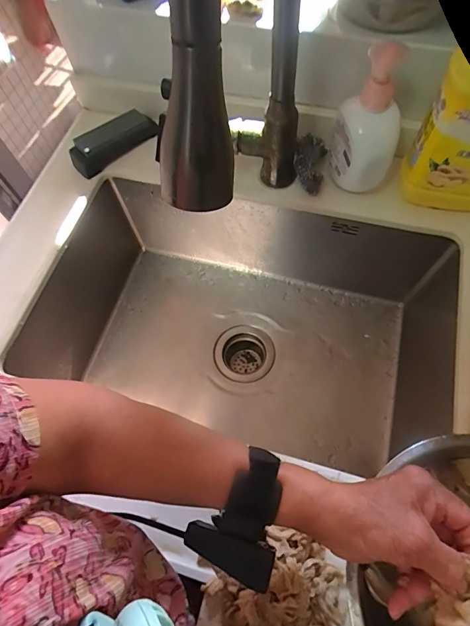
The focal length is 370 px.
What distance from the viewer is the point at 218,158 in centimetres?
24.3

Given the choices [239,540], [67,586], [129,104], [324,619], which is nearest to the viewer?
[67,586]

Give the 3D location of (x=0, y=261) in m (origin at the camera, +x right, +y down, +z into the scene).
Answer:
(-0.323, -0.072, 0.507)

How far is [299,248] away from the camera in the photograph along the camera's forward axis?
0.670 meters

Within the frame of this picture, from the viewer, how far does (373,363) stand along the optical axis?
633 mm

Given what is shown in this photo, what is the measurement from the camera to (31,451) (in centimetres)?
21.1

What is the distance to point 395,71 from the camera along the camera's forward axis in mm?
402

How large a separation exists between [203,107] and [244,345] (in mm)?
530

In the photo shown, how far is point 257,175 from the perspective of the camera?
544 millimetres

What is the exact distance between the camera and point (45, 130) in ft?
6.079

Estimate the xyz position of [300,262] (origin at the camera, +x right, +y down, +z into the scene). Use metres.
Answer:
(0.127, -0.097, 0.708)

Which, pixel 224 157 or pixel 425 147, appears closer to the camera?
pixel 224 157

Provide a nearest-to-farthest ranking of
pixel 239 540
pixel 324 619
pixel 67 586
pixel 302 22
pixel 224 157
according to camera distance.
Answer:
pixel 67 586
pixel 224 157
pixel 239 540
pixel 324 619
pixel 302 22

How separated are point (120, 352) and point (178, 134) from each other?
19.95 inches

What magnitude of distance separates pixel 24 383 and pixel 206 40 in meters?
0.235

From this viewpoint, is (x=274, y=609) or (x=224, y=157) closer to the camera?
(x=224, y=157)

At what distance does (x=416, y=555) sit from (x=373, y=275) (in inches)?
21.79

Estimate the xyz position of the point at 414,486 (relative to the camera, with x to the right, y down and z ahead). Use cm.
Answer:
(12.7, 12.3, 26.0)

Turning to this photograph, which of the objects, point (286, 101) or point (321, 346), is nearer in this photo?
point (286, 101)

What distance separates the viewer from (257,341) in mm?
681

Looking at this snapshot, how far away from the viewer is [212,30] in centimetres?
19.6

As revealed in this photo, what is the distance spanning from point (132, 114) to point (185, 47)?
1.394ft

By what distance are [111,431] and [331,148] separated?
45.7cm
